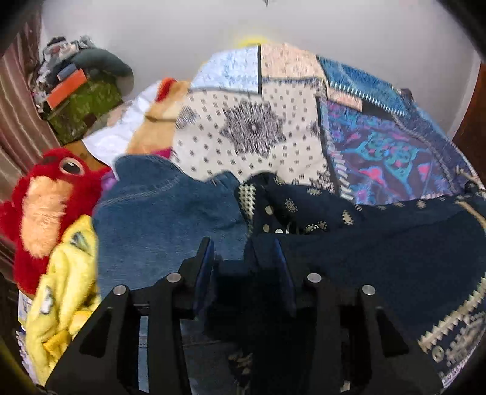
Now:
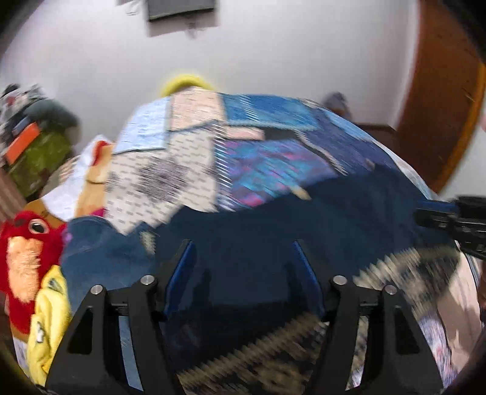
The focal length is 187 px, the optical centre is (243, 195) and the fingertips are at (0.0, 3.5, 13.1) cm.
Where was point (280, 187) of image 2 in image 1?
[397, 163]
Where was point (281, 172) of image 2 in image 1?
[393, 148]
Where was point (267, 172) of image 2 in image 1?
[379, 144]
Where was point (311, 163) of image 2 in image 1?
[418, 147]
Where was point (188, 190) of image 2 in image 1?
[286, 145]
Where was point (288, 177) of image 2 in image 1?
[402, 155]
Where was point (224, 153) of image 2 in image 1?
[327, 114]
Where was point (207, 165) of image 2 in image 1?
[310, 122]
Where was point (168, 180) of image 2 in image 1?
[260, 129]
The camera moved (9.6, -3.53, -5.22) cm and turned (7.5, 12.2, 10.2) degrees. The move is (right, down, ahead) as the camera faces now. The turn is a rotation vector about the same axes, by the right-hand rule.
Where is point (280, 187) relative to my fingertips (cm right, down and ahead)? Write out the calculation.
Same point in image 1: (397, 163)
Lens distortion: too large to triangulate
Estimated depth: about 28.2 cm
Right of the camera: about 5.7 cm
Down from the camera: about -1.3 cm
From the fingertips = (right, down, depth) - fingertips = (5.7, -1.3, 28.2) - (0.0, 3.5, 13.1) = (5.7, -4.8, 15.1) cm
Between the fingers? no
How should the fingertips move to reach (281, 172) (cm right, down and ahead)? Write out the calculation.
Same point in image 1: (393, 148)
Lens distortion: too large to triangulate
Estimated depth: about 30.3 cm
Right of the camera: about 6.3 cm
Down from the camera: about -3.8 cm
From the fingertips = (right, down, depth) - fingertips = (6.3, -3.8, 30.3) - (0.0, 3.5, 13.1) = (6.3, -7.3, 17.2) cm
Between the fingers? no
